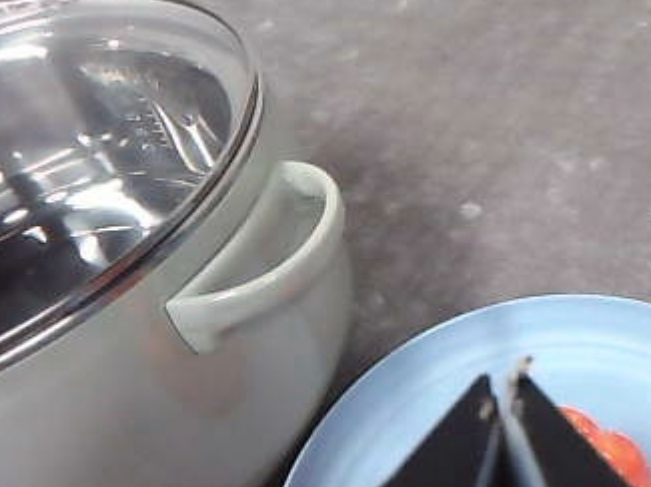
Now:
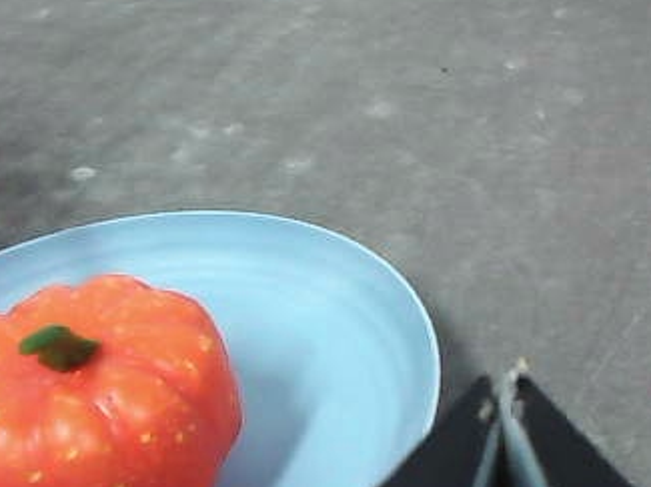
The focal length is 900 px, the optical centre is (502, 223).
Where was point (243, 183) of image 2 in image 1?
[615, 233]
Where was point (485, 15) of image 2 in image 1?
out of view
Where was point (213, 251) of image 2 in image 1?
[609, 332]
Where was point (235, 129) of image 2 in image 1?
[599, 163]
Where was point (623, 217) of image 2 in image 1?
out of view
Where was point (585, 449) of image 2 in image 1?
on the gripper
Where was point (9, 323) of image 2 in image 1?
hidden
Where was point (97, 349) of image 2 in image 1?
out of view
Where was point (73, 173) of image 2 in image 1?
[462, 209]
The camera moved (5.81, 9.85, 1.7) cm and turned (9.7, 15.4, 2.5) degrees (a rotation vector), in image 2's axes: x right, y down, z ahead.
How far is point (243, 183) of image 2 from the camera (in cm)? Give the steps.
Same point in image 1: (615, 233)
Lens distortion: small
Without the rotation = (615, 233) rotated by (-9.7, -15.4, -2.5) degrees = (375, 389)
Shift in y = 389 - 183 = 206 px
Pixels from centre = 389 - 223 = 166 px
Depth = (focal length × move down - pixels from centre × move ahead) / shift = (900 × 9.85 - 166 × 1.7) / 206 = (8865 - 282.2) / 206 = 8582.8 / 206 = 41.7 cm
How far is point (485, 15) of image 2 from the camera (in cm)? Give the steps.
Same point in image 1: out of view, so can't triangulate
Estimated depth ≈ 57.8 cm
